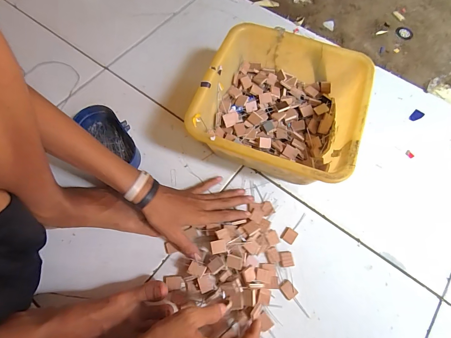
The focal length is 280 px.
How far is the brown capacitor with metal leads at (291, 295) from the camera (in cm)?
44.3
